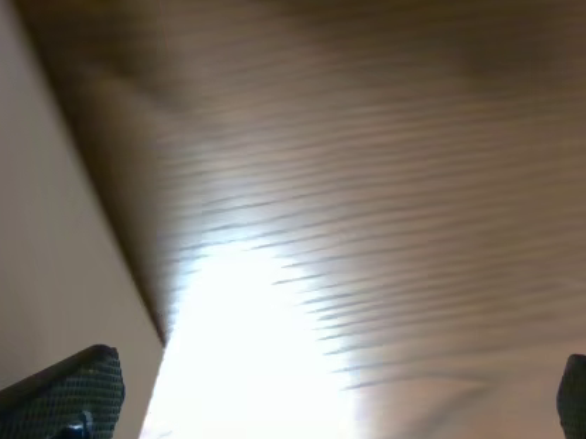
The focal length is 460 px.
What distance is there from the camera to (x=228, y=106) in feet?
0.52

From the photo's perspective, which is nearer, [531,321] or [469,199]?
[469,199]

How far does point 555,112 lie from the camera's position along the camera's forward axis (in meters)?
0.17

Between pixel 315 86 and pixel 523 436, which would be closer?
pixel 315 86

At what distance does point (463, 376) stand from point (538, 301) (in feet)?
0.16

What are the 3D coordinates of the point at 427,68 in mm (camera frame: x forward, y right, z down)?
(159, 48, -54)

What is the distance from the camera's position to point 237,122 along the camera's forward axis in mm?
161

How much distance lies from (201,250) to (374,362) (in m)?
0.09

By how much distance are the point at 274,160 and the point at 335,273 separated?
51 mm

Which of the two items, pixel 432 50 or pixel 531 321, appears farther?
pixel 531 321

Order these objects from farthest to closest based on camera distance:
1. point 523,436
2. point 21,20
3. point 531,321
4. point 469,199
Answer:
point 523,436 > point 531,321 > point 469,199 > point 21,20

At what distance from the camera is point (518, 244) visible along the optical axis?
0.18 meters

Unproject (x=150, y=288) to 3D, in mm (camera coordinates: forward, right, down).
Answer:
(179, -54, 26)

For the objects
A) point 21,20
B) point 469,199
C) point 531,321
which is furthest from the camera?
point 531,321

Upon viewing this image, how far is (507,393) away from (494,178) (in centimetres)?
10.7

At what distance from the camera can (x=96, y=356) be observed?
89mm

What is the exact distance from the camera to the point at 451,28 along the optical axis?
0.16 m

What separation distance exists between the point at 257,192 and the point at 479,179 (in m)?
0.09

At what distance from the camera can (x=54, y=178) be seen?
0.508 ft

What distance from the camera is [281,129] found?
163mm

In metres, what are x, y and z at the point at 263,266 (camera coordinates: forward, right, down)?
(0.179, -0.011, 0.018)

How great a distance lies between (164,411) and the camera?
0.20 metres
